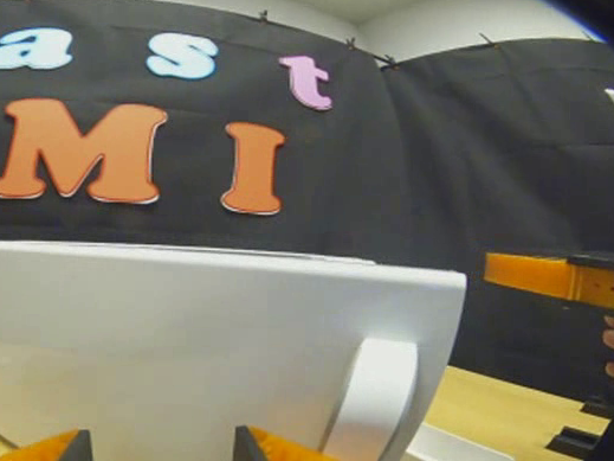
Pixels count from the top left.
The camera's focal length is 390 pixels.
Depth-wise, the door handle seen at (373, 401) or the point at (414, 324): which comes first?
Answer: Closer: the door handle seen at (373, 401)
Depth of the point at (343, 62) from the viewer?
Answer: 119.0 centimetres, roughly.
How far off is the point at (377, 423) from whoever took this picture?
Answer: Roughly 12.9 centimetres from the viewpoint.
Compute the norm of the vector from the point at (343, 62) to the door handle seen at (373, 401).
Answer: Best guess: 128.6 centimetres.
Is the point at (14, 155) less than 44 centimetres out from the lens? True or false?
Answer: false
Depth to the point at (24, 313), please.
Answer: I'd estimate 20.0 centimetres.
